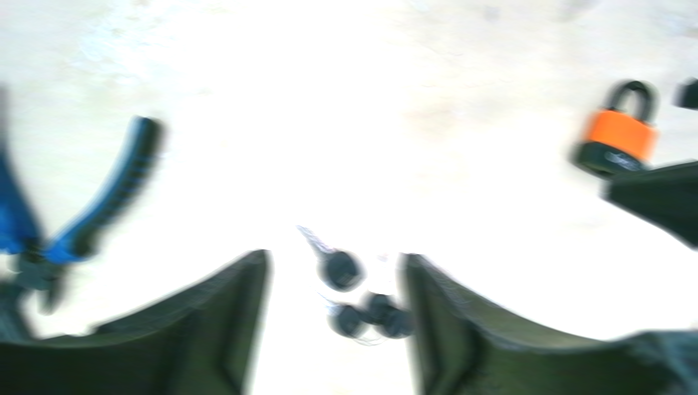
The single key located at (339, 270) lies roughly 11 cm from the fingertips.
